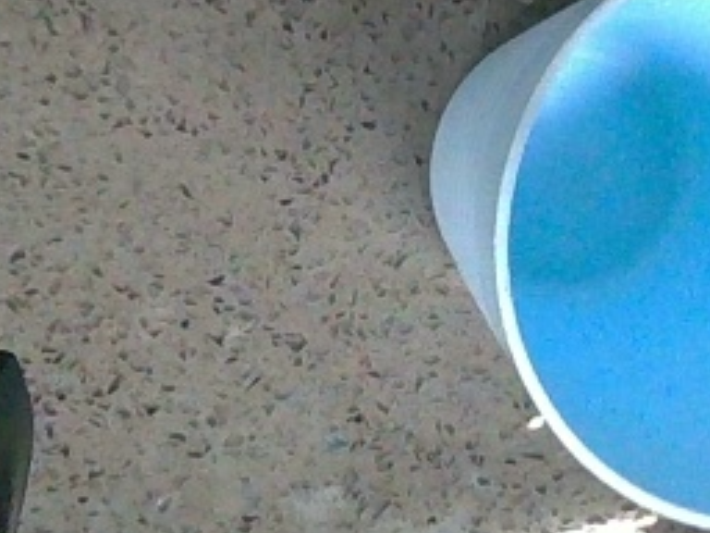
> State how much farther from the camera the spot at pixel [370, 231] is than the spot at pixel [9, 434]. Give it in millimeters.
117 mm
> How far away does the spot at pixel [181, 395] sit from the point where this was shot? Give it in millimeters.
215 mm
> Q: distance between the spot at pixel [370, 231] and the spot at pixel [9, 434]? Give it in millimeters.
123 mm
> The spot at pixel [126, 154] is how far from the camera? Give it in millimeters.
207 mm
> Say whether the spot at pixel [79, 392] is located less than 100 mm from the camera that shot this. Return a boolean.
false
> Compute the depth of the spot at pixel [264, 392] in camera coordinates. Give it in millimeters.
217 mm
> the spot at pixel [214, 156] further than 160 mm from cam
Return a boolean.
true
